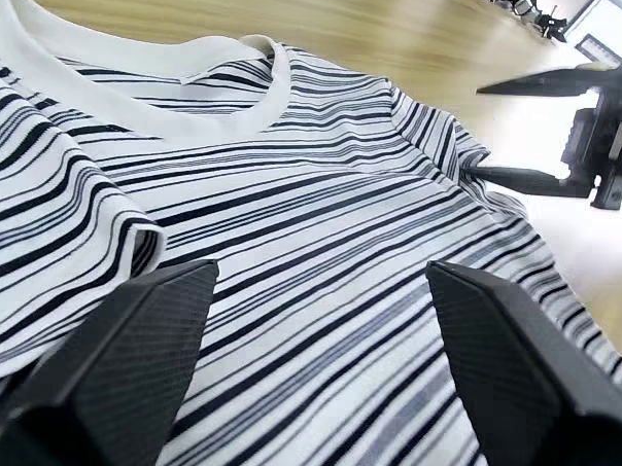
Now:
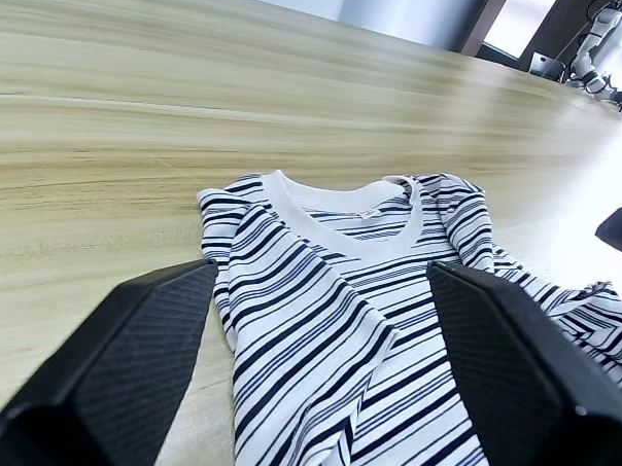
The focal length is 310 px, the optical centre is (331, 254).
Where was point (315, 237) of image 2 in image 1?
[76, 99]
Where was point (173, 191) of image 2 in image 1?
out of view
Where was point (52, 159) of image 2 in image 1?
out of view
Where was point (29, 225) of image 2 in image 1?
out of view
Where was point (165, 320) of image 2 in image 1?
on the gripper
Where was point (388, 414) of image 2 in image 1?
hidden
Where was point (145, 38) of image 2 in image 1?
out of view
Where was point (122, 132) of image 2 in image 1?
out of view
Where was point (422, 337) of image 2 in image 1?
[242, 248]
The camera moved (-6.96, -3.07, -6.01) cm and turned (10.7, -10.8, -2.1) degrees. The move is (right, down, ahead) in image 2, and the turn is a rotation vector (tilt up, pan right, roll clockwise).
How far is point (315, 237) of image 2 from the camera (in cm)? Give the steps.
In image 1: (76, 99)
Lens distortion: small
Without the rotation = (76, 99) rotated by (-10.7, 10.8, 2.1) degrees = (178, 173)
Disparity in x = 178 - 315 = -137 px
Pixels from centre = 178 - 331 = -153 px
Depth = (focal length * move right - pixels from centre * move ahead) / disparity = (310 * (-6.96) - (-153) * (-6.01)) / (-137) = (-2157.6 - 919.53) / (-137) = -3077.13 / (-137) = 22.5 cm
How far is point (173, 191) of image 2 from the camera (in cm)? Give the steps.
In image 1: out of view, so can't triangulate
Estimated depth ≈ 22.2 cm
